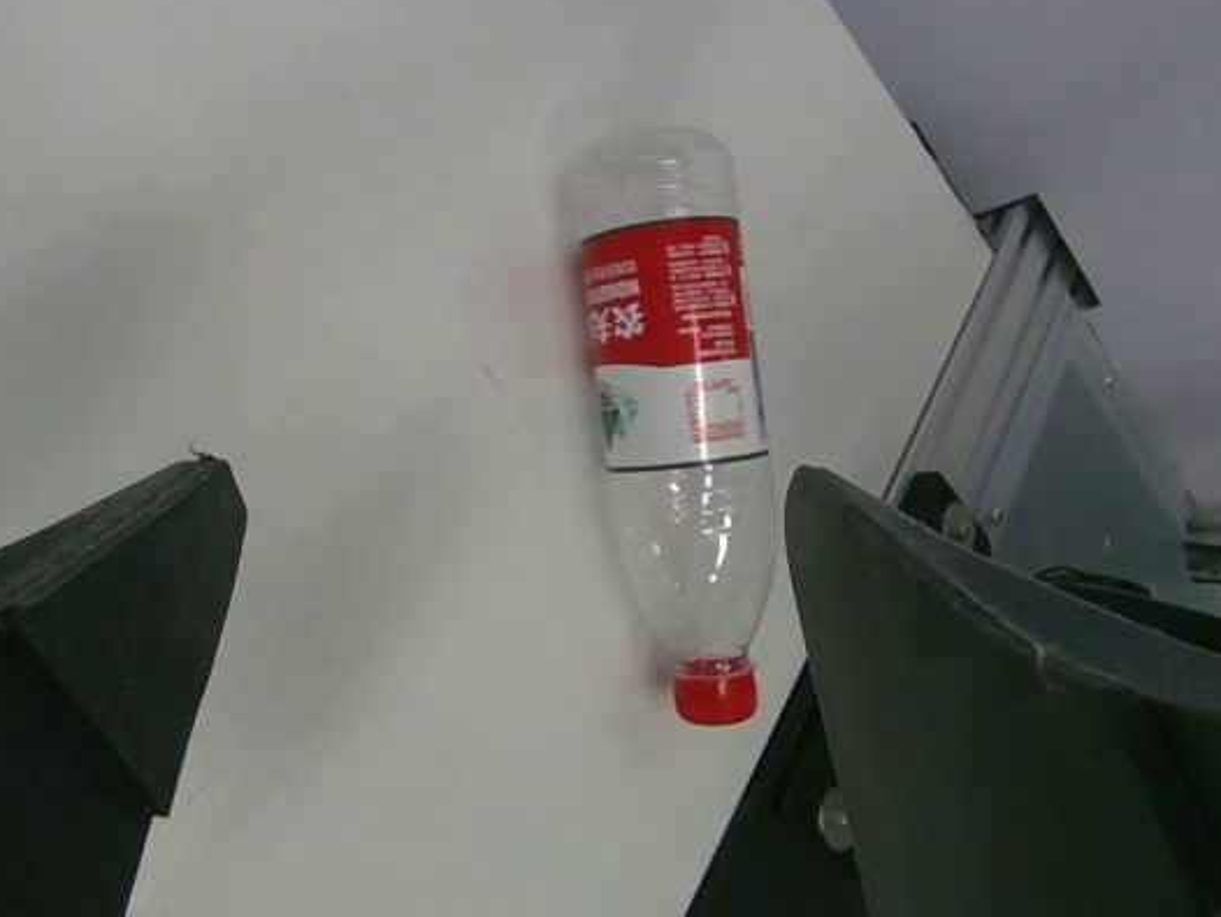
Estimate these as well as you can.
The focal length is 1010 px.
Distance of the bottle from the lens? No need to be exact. 38 centimetres
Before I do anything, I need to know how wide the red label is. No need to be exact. 6 centimetres
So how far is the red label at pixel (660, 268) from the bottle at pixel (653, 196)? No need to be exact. 3 centimetres
